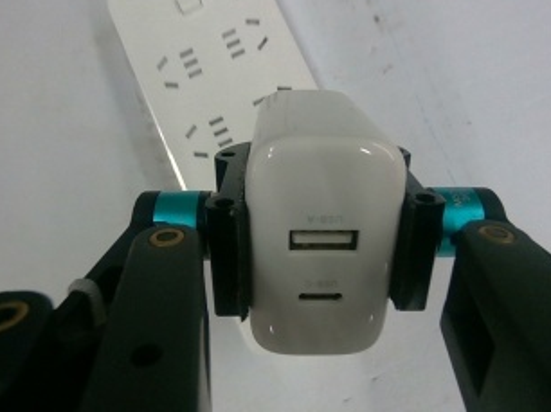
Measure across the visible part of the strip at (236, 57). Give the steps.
Real size ~ 8.6 cm
Endpoints: (142, 97), (292, 35)
Size in the image = sqrt((292 - 142)**2 + (97 - 35)**2) = 162 px
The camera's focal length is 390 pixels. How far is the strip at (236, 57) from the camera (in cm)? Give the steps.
Distance from the camera = focal length * real size / size in the image = 390 * 8.6 / 162 = 20.7 cm
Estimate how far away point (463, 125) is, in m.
0.223
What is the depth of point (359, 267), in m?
0.090
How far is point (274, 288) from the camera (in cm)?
9.2
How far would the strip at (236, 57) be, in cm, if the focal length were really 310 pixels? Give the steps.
Distance from the camera = focal length * real size / size in the image = 310 * 8.6 / 162 = 16.5 cm
